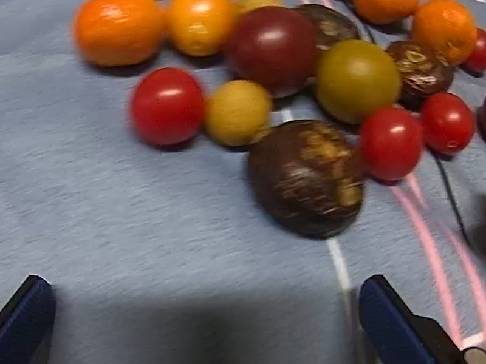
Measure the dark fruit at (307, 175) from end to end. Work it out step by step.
True size ≈ 4.1 cm
Edges: (269, 132), (349, 224)
Apparent size = √((349 − 269)² + (224 − 132)²) = 122 px
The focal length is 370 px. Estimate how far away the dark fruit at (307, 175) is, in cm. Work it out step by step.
Depth = focal length × true size ÷ apparent size = 370 × 4.1 ÷ 122 = 12.4 cm
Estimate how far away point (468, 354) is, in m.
0.06
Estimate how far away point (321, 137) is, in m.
0.13
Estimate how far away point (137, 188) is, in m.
0.13
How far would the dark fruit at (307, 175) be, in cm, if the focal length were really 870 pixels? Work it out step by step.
Depth = focal length × true size ÷ apparent size = 870 × 4.1 ÷ 122 = 29.2 cm
